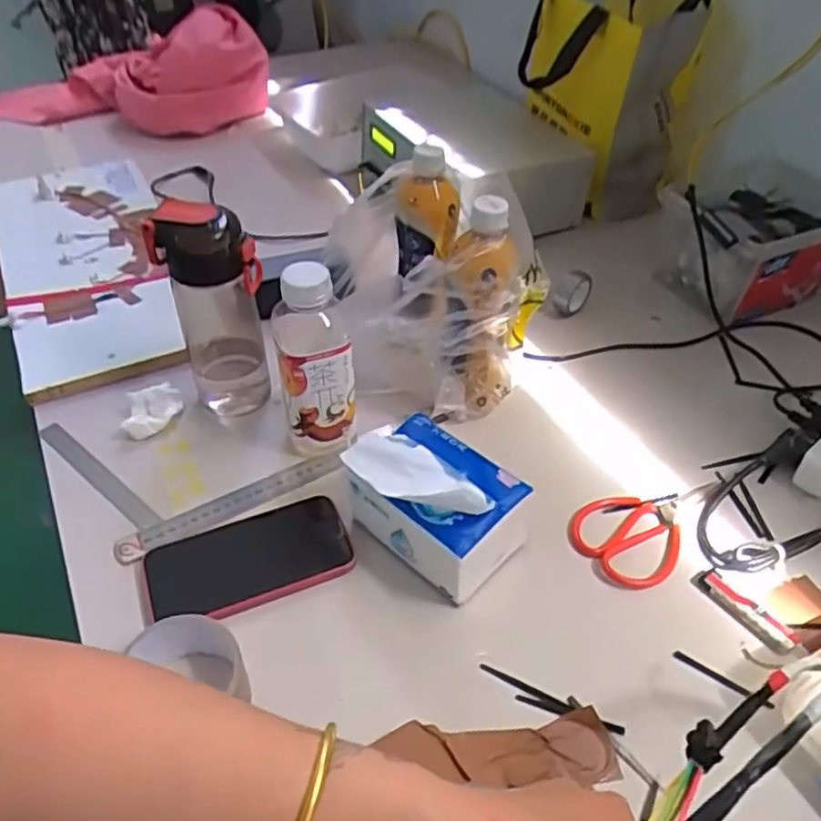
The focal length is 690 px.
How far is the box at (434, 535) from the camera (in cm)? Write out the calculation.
Edges: (378, 431), (520, 548)
Actual size ≈ 14.8 cm
Size in pixels = √((520 − 378)² + (548 − 431)²) = 184 px
Distance = focal length × actual size ÷ size in pixels = 690 × 14.8 ÷ 184 = 55.5 cm
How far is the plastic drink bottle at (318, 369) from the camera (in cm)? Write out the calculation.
Edges: (300, 261), (331, 451)
Actual size ≈ 17.1 cm
Size in pixels = √((331 − 300)² + (451 − 261)²) = 193 px
Distance = focal length × actual size ÷ size in pixels = 690 × 17.1 ÷ 193 = 61.1 cm
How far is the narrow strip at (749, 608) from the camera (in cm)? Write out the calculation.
Edges: (698, 573), (794, 649)
Actual size ≈ 9.6 cm
Size in pixels = √((794 − 698)² + (649 − 573)²) = 122 px
Distance = focal length × actual size ÷ size in pixels = 690 × 9.6 ÷ 122 = 54.3 cm
